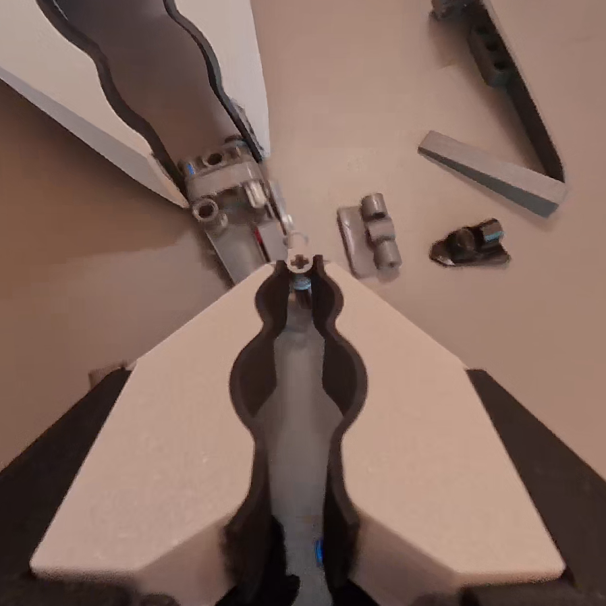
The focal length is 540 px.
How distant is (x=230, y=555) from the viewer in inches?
2.72

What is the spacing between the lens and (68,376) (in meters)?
0.17

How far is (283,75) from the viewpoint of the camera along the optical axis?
7.82 inches

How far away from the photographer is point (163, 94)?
0.20 m

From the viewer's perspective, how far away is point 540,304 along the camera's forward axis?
167mm

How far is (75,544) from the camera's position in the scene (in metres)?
0.07

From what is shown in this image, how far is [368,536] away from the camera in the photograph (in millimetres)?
68

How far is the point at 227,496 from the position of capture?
71 millimetres

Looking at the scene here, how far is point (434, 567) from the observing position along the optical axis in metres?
0.06
